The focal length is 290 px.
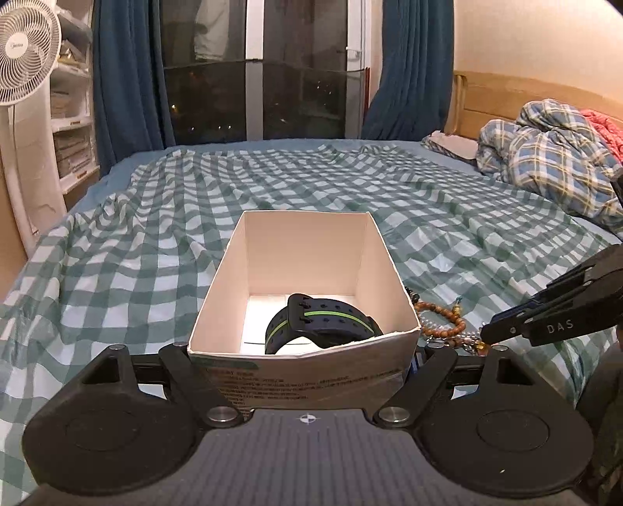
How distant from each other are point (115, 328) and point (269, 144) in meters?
1.21

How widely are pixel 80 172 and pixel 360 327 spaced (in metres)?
1.35

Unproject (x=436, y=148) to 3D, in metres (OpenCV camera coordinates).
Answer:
(0.760, -0.669, 1.529)

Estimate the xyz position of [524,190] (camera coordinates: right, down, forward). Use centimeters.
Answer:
(73.1, -23.9, 77.0)

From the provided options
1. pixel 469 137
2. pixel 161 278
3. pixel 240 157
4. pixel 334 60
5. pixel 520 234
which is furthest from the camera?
pixel 469 137

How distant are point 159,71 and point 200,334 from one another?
1.49 m

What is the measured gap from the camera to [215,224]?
0.49 m

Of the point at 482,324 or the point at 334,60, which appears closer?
the point at 482,324

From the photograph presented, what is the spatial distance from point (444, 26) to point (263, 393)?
2.21m

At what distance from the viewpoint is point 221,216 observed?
525 millimetres

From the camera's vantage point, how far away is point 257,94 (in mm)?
1403

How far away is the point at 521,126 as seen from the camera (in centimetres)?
102.7

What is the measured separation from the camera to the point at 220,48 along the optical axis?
4.160 ft

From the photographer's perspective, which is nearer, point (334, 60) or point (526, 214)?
point (526, 214)

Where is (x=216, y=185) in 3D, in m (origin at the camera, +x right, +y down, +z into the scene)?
(-0.228, -0.188, 0.683)

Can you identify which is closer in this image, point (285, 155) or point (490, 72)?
point (285, 155)

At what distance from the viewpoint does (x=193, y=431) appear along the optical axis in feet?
0.17

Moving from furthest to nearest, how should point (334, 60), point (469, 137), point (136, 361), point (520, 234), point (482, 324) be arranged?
point (469, 137) > point (334, 60) > point (520, 234) > point (482, 324) > point (136, 361)

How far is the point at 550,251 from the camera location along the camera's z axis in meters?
0.47

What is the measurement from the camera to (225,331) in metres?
0.14

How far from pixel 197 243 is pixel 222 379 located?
0.35 metres

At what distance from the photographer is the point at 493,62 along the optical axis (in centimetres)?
126.6

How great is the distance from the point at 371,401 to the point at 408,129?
6.148ft
